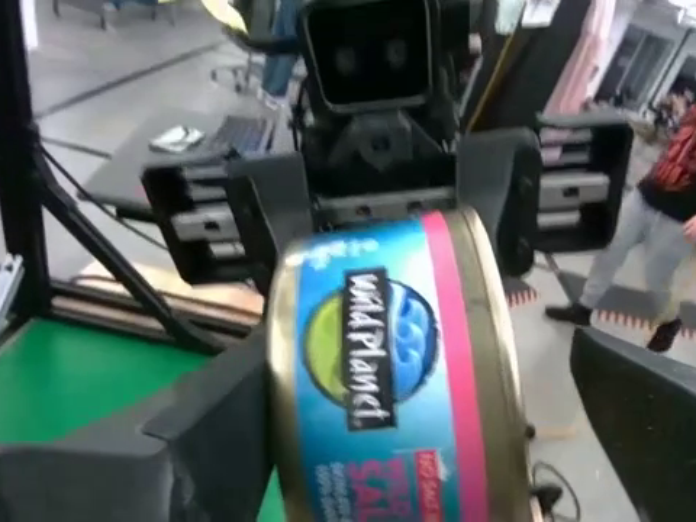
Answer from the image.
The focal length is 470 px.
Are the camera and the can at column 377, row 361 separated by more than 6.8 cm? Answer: yes
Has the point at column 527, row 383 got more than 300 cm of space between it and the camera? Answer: no
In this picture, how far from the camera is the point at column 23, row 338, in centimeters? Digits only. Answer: 69.6
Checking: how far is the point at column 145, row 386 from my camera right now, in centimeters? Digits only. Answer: 67.2
